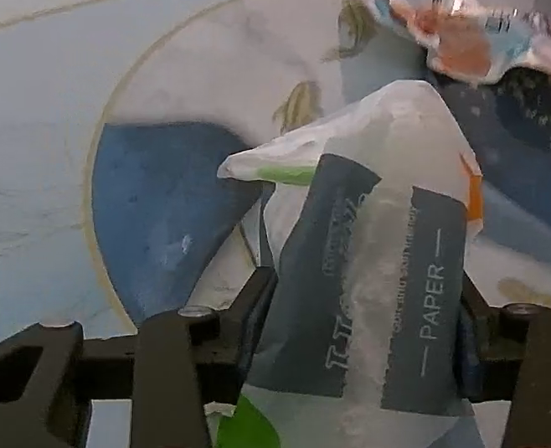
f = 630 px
Question: Which is nearer to the camera, would you say: the point at (321, 289) or the point at (545, 100)?
Answer: the point at (321, 289)

Question: Is the point at (424, 43) at less than 47cm from the camera? Yes or no?
Answer: yes

Question: How far off is the point at (231, 230) from whoever took this picture? Report lengths in centimetres.
Answer: around 22.7cm

Question: Give the 3D distance separating the point at (321, 289) and the point at (424, 311). Report lengths in centimetres.
Answer: around 2.0cm

Question: Please compare the point at (424, 311) and the point at (34, 280) and say which is nearer to the camera.
Answer: the point at (424, 311)

Question: Determine whether the point at (470, 346) is positioned at a distance of less than 4.9cm from the camera. Yes or no?
Answer: no

Question: how far is it the point at (34, 280) to the point at (424, 43)
Report lengths in centimetres.
Answer: around 19.0cm

Question: How far are the point at (231, 230) and the point at (470, 346) from each other? Report lengths in centimetres.
Answer: around 13.0cm

